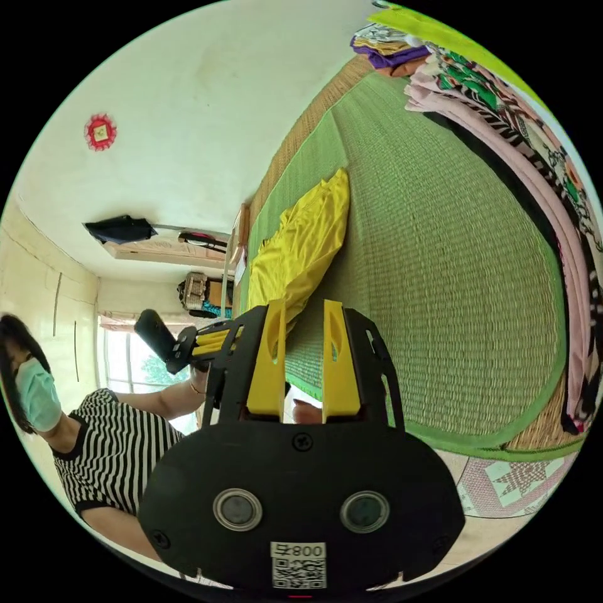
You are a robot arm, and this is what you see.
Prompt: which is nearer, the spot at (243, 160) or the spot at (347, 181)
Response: The spot at (347, 181)

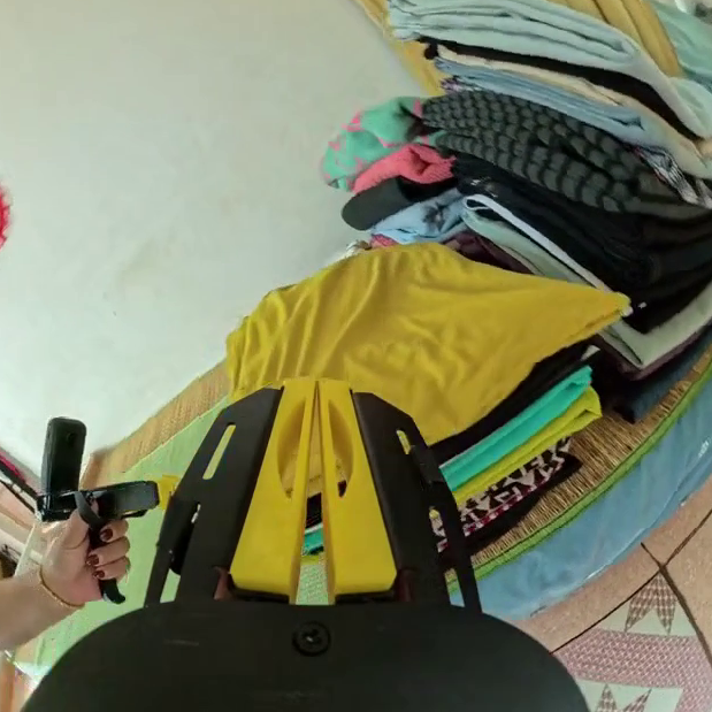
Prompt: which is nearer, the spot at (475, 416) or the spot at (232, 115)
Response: The spot at (475, 416)

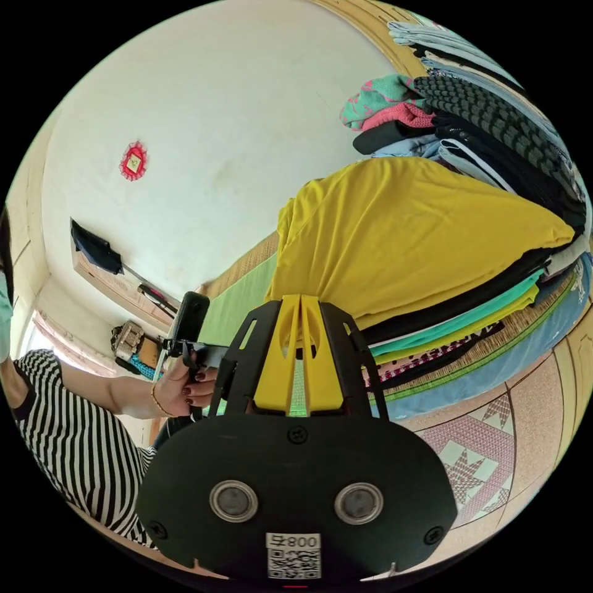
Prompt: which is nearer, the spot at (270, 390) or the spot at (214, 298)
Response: The spot at (270, 390)

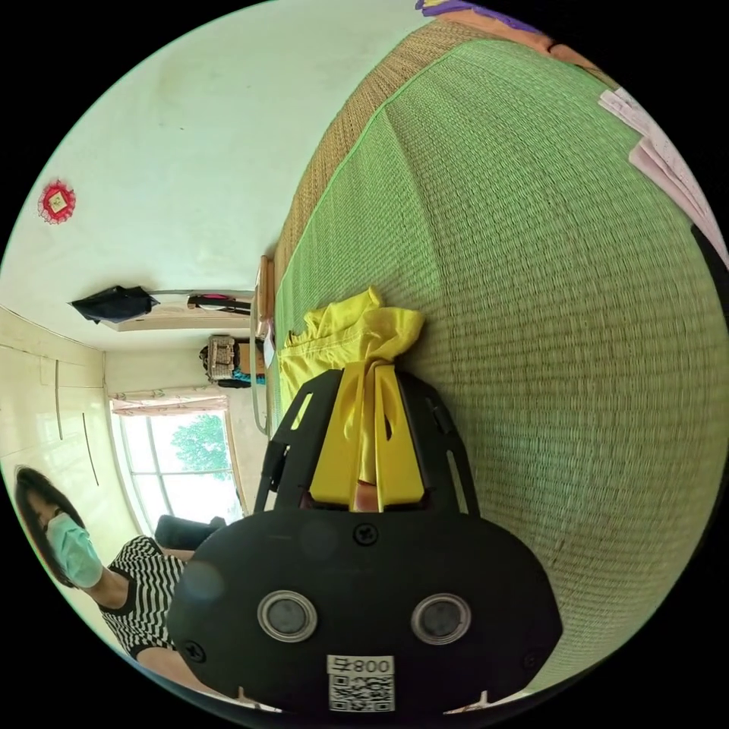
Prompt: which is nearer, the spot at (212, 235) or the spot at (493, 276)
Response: The spot at (493, 276)

